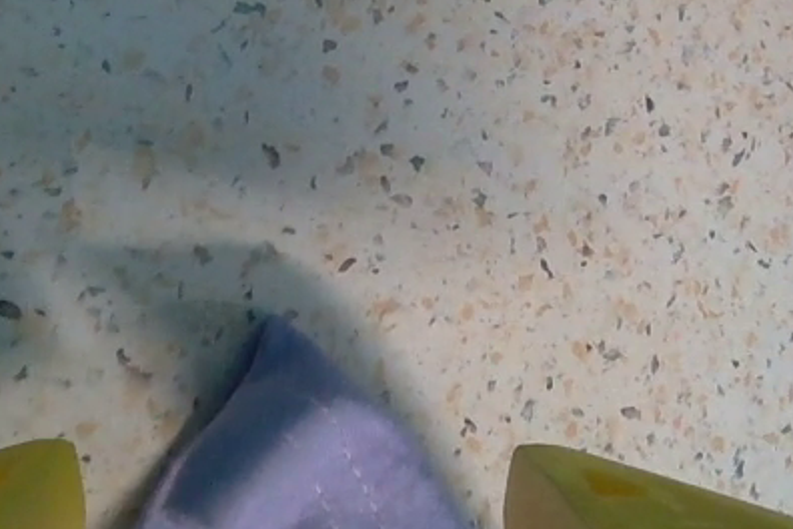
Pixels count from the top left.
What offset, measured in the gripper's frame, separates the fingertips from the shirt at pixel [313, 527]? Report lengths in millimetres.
right: 3 mm, down: 30 mm, forward: 18 mm

